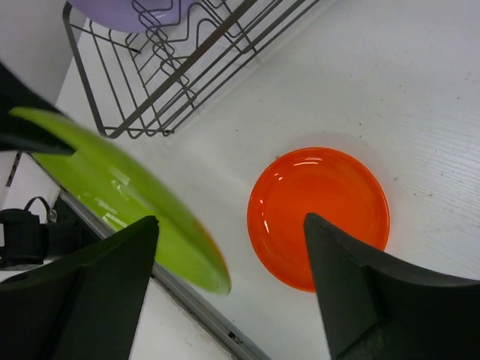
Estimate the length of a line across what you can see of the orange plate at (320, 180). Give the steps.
Physical size ≈ 14.9 cm
Opposite edges: (254, 249), (374, 178)
Size in the image = √((374 − 254)² + (249 − 178)²) = 139 px
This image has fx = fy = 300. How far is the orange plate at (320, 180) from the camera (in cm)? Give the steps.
Distance = focal length × physical size / size in the image = 300 × 14.9 / 139 = 32.2 cm
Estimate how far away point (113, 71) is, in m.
0.528
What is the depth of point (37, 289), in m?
0.063
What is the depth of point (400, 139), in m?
0.287
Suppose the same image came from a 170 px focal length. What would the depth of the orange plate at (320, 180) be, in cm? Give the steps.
Distance = focal length × physical size / size in the image = 170 × 14.9 / 139 = 18.2 cm
